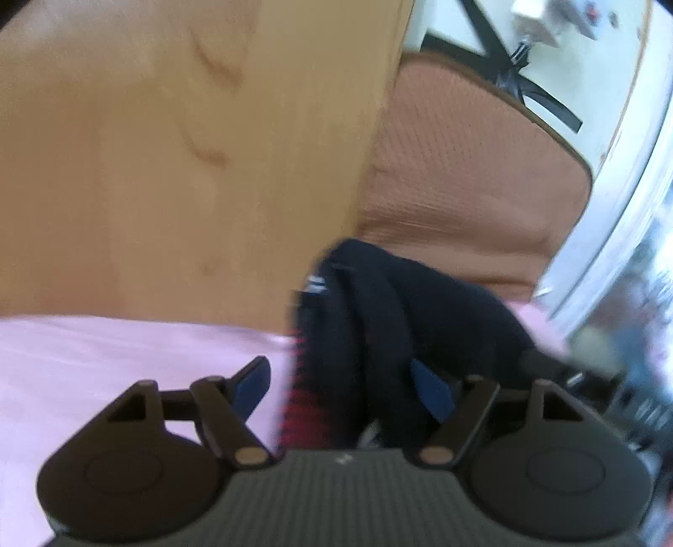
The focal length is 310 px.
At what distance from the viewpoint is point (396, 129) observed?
0.203 metres

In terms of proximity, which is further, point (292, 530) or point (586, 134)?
point (586, 134)

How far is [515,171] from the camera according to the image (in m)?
0.264

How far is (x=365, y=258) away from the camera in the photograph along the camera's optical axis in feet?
0.677

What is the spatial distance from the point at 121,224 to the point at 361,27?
20.4 cm

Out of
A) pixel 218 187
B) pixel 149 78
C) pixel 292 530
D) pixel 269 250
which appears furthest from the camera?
pixel 269 250

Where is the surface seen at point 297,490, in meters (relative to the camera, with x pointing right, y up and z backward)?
(-0.008, -0.037, -0.048)

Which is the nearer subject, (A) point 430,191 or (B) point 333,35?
(B) point 333,35

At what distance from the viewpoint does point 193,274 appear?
0.226 metres

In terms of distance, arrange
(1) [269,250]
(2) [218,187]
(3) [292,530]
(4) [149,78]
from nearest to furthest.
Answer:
(3) [292,530], (4) [149,78], (2) [218,187], (1) [269,250]

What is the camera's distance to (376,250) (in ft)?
0.718

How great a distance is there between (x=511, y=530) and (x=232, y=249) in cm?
22.9

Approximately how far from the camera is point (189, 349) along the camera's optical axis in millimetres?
235

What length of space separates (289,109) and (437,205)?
15.4cm

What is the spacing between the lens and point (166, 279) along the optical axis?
22.0cm

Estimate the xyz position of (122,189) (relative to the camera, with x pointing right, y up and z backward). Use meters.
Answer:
(-0.146, 0.064, -0.163)

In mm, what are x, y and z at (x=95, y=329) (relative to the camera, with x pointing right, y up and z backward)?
(-222, -39, -214)

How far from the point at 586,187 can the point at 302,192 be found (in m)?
0.381

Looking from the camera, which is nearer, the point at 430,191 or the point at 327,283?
the point at 327,283

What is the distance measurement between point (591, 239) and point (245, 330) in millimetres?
496

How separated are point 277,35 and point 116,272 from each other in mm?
204

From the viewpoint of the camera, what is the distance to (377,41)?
0.148m

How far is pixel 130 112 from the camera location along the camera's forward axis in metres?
0.134
